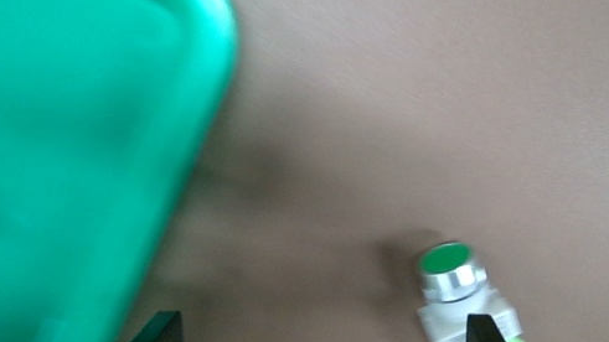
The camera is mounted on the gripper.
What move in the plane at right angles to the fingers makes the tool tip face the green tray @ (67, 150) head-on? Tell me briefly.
10.8 cm to the left and 5.6 cm up, roughly.
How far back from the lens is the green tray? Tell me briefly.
Estimated at 19.5 cm.
